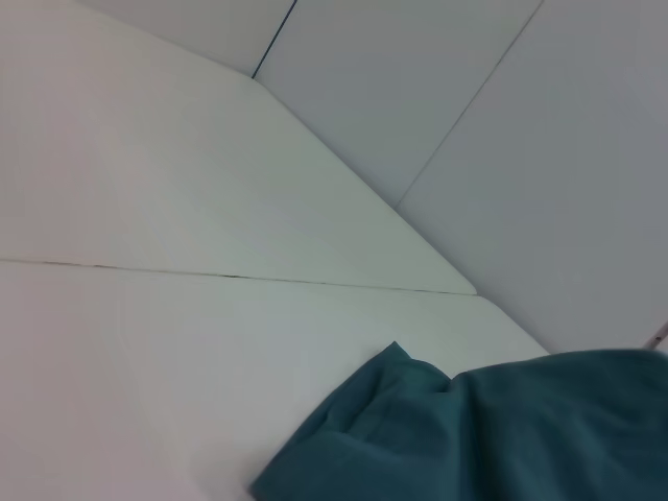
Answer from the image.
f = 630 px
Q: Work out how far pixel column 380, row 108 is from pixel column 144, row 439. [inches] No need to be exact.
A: Approx. 31 inches
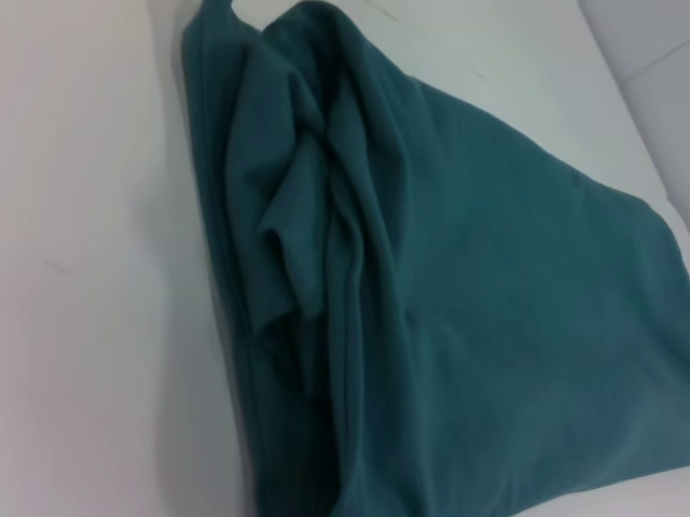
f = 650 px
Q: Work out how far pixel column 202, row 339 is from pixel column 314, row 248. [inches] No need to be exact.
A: Approx. 2 inches
